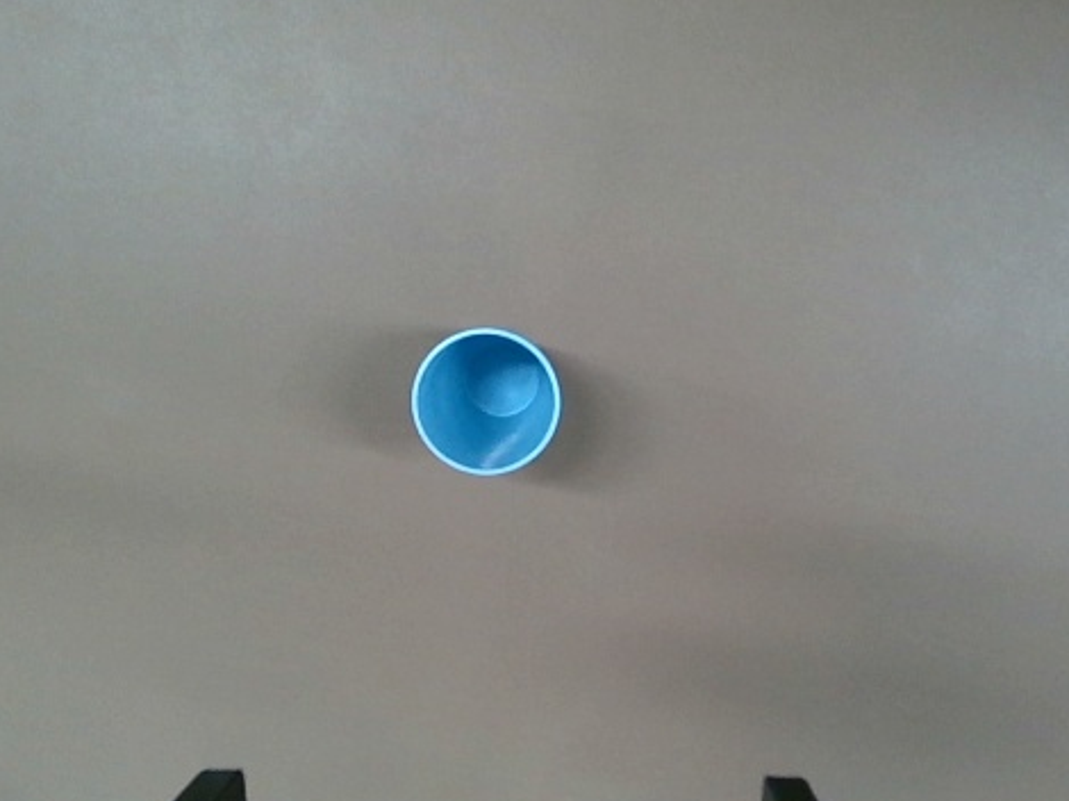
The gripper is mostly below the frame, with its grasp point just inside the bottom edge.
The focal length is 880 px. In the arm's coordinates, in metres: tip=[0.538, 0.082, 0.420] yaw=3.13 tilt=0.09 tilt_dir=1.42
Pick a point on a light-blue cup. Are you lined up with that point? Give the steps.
Light-blue cup: pixel (485, 390)
Where the gripper would land: (554, 436)
Offset right in the image ~ -0.043 m
Offset up in the image ~ 0.031 m
Image right, in the arm's axes = (cos(yaw), sin(yaw)) = (cos(3.13), sin(3.13)) = (-1.000, 0.012)
Image up, in the arm's axes = (-sin(yaw), cos(yaw)) = (-0.012, -1.000)
Move = offset right * image right + offset up * image up = -0.043 * (-1.000, 0.012) + 0.031 * (-0.012, -1.000) = (0.043, -0.032) m
Goal = tip + move = (0.538, 0.082) + (0.043, -0.032) = (0.581, 0.050) m
Distance to move = sqrt(0.043**2 + (-0.032)**2) = 0.054 m
Lined up (within 0.02 m)? 0.054 >= 0.02, so no
